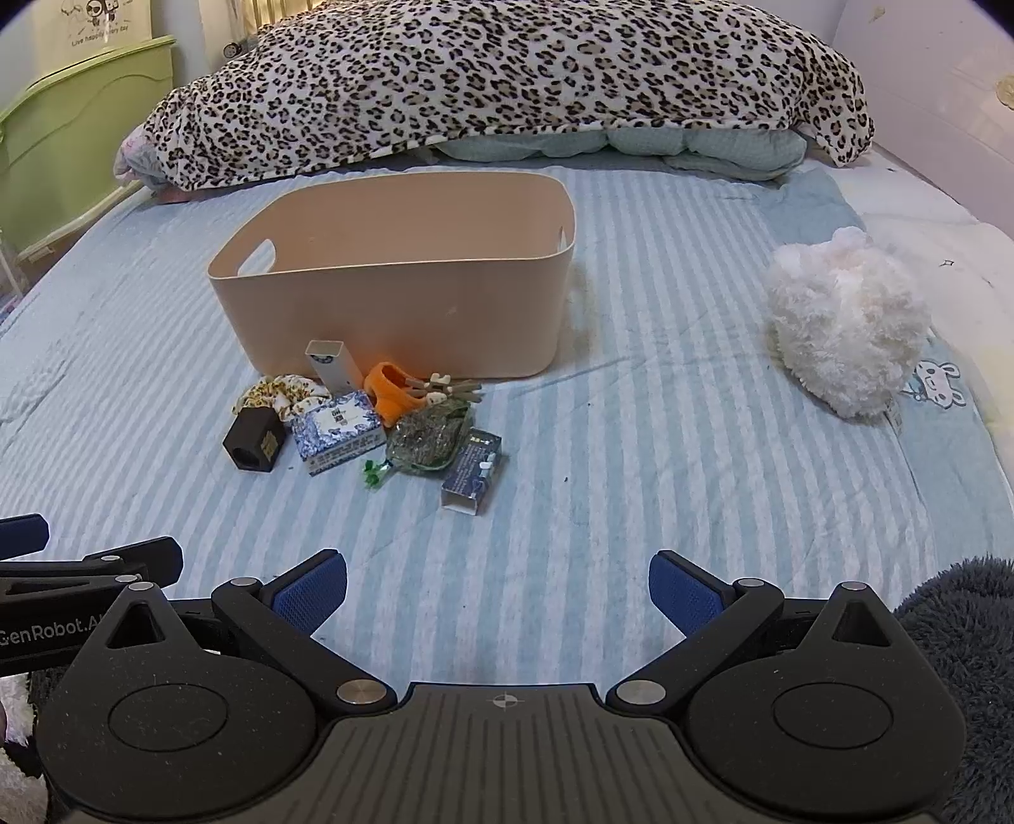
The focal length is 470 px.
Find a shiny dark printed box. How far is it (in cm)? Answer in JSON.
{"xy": [466, 485], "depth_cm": 28.9}
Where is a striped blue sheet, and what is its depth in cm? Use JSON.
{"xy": [667, 427], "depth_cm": 34.2}
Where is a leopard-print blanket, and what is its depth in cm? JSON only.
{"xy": [350, 81], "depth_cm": 59.6}
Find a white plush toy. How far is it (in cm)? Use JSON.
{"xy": [850, 313], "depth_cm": 29.9}
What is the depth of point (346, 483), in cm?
31.9
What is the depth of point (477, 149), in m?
0.705
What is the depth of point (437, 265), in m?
0.288
